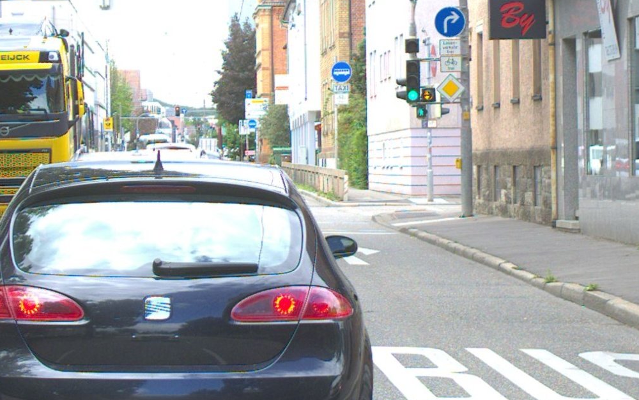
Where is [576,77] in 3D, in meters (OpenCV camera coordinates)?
(4.01, -1.91, 34.44)

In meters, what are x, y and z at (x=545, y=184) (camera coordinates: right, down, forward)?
(3.86, -0.27, 37.74)

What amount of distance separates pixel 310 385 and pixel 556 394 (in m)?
5.72

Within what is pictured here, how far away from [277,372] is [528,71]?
104 ft

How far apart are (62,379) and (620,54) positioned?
76.5 feet

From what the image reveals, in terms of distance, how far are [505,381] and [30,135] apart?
2725 cm

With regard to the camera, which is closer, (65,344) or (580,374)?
(65,344)

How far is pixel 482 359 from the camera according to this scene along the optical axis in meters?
16.1

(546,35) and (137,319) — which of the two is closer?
(137,319)

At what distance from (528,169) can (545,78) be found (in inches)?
97.6

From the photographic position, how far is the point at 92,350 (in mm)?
8191

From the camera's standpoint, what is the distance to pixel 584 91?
111 feet

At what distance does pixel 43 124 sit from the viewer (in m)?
41.0

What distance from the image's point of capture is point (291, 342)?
830 centimetres

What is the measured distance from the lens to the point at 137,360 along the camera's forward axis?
8.14 meters

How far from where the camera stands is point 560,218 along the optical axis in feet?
119

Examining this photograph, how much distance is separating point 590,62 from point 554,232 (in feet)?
8.68

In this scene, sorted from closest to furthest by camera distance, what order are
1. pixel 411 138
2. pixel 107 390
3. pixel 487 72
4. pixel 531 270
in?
pixel 107 390
pixel 531 270
pixel 487 72
pixel 411 138

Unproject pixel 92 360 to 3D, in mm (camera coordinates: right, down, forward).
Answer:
(-852, 597, 8209)

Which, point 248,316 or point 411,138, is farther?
point 411,138

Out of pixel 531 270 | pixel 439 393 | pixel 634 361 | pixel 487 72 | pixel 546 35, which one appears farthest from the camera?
pixel 487 72

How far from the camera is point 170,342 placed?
814cm

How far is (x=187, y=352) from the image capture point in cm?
818
